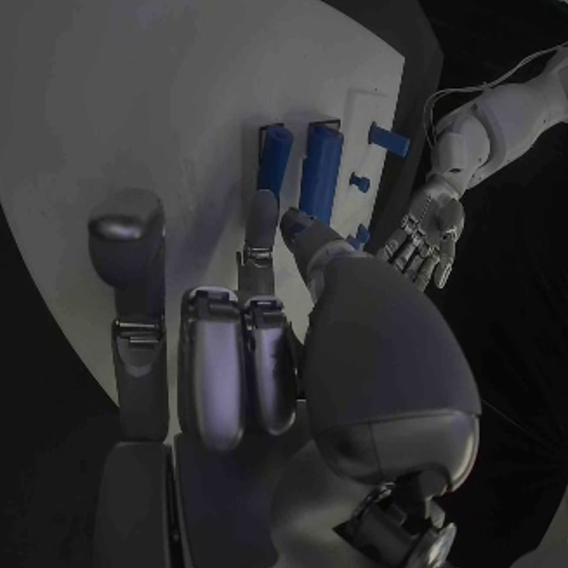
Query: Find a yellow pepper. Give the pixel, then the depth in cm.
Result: There isn't a yellow pepper in this view.
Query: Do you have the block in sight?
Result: yes
